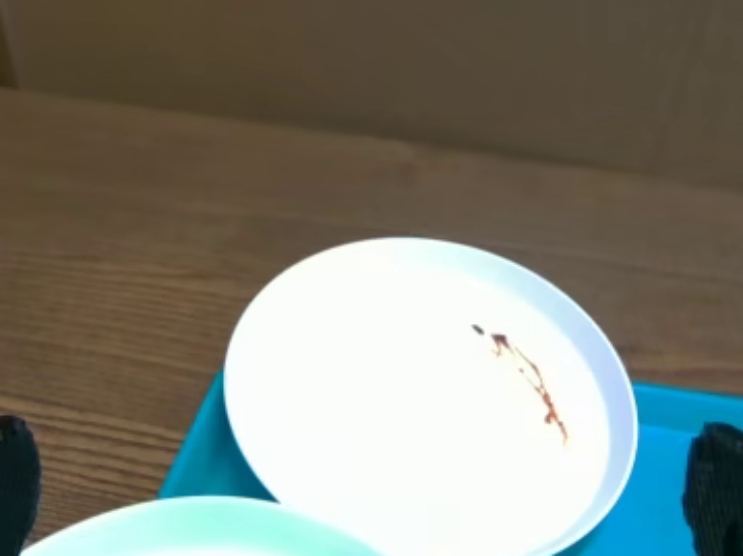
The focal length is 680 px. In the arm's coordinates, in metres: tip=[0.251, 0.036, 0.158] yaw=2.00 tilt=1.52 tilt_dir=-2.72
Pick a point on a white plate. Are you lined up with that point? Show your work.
White plate: pixel (408, 439)
Spot straight below the gripper: below the picture
Offset right in the picture ≈ 0.036 m
Offset up in the picture ≈ 0.152 m
Picture right, in the arm's axes = (cos(yaw), sin(yaw)) = (cos(2.00), sin(2.00)) = (-0.416, 0.909)
Picture up, in the arm's axes = (-sin(yaw), cos(yaw)) = (-0.909, -0.416)
Move = offset right × picture right + offset up × picture up = 0.036 × (-0.416, 0.909) + 0.152 × (-0.909, -0.416) = (-0.153, -0.031) m
New position = tip + move = (0.251, 0.036) + (-0.153, -0.031) = (0.098, 0.005) m
Length of the move = √((-0.153)² + (-0.031)²) = 0.156 m
Lined up (within 0.02 m)? 0.156 ≥ 0.02, so no
